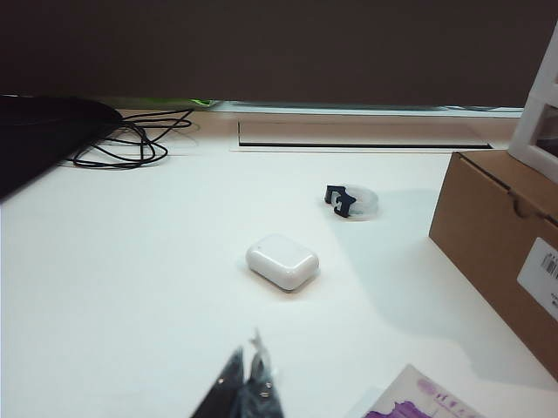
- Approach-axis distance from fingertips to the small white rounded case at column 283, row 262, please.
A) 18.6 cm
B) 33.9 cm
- A)
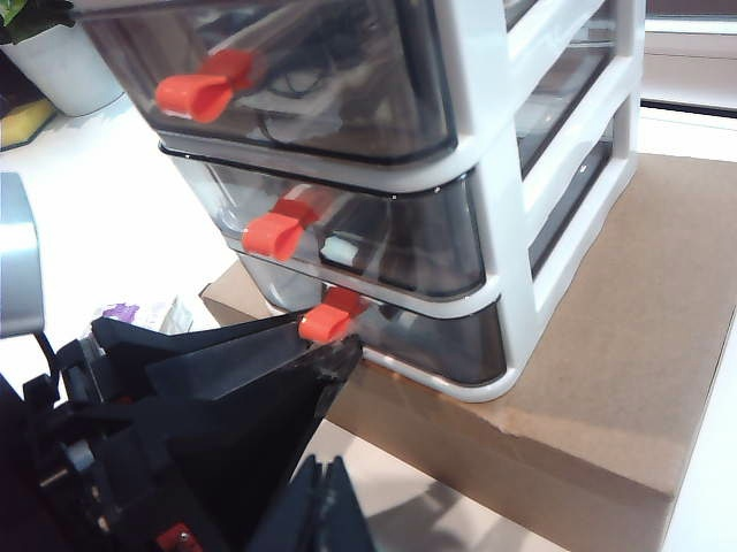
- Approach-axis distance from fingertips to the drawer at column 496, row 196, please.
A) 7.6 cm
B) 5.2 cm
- A)
